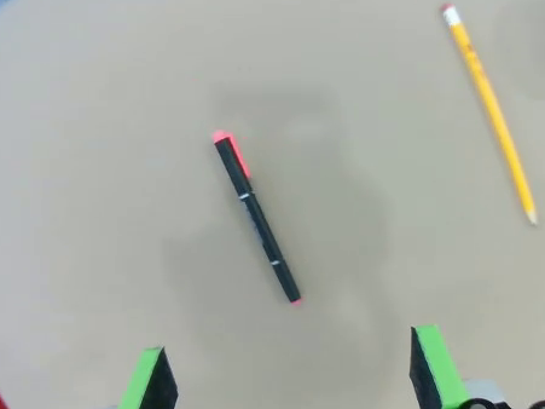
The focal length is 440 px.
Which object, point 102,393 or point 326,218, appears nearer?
point 326,218

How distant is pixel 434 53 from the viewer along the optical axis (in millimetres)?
304

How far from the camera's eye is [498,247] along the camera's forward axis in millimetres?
314

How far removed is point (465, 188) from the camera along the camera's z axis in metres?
0.312

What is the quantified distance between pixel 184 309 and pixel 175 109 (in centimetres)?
15.3

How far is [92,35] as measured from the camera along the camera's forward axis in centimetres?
31.7

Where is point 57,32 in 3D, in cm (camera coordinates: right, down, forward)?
(-17.9, -14.5, 31.8)

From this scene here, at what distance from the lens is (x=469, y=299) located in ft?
1.048

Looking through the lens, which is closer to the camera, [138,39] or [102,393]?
[138,39]

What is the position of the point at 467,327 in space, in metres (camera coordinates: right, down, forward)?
(0.157, 0.098, 0.321)

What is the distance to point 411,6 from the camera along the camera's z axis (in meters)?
0.301

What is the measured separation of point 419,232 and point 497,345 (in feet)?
0.405

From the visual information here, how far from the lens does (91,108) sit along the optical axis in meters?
0.322

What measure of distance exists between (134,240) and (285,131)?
5.59 inches

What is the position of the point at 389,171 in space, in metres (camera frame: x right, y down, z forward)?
(0.086, -0.025, 0.314)

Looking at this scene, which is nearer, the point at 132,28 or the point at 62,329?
the point at 132,28

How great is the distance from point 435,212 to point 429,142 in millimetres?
53

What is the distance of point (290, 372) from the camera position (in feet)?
1.089

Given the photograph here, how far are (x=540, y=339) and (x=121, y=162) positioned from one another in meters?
0.379

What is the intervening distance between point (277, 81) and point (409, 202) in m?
0.132

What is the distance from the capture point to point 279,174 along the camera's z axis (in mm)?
319
